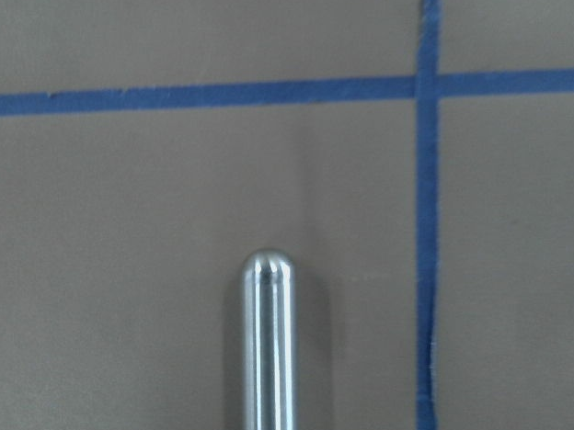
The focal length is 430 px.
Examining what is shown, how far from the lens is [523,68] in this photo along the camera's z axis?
0.685 ft

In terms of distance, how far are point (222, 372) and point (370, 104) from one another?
0.150 m

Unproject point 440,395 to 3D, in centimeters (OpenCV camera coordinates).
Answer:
(7.5, 8.9, 20.9)

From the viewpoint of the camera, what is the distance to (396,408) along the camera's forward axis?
0.686 feet

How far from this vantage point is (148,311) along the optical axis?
212 mm

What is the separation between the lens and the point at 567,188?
0.208 meters

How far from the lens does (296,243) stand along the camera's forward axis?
21.0 cm

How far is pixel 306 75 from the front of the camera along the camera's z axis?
0.690 feet

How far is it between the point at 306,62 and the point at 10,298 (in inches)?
7.46

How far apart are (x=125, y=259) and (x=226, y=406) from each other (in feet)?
0.289

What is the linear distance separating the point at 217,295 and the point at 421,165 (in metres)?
0.119

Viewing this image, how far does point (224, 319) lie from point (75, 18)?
0.167m

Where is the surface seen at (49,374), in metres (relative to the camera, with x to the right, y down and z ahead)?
(-0.119, 0.080, 0.213)

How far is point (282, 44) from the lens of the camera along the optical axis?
211 mm

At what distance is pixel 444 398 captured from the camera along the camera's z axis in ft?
0.686

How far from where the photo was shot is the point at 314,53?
0.689 feet

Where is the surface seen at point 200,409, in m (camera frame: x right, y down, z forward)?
(-0.043, 0.096, 0.211)

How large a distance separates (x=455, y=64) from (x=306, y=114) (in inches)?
3.01
